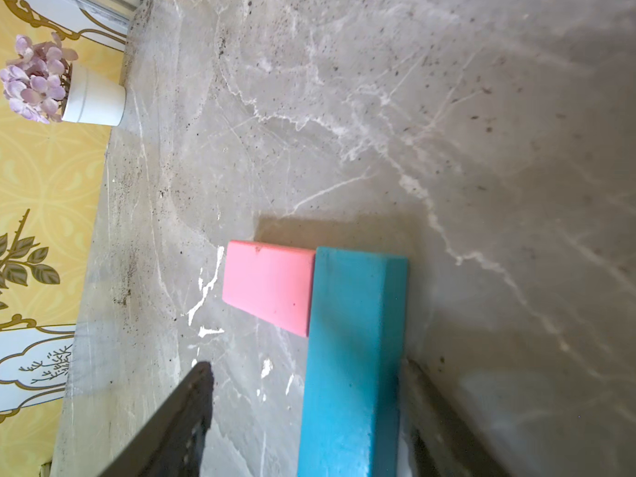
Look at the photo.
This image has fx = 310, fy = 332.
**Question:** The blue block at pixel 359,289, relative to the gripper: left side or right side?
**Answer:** Right

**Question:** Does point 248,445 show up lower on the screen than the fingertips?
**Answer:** Yes

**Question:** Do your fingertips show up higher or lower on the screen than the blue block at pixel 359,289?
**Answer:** Lower

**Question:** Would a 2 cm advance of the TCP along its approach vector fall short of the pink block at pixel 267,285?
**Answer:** Yes

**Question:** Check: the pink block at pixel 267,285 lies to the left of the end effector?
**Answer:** Yes

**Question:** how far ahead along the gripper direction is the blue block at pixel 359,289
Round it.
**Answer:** 1 cm

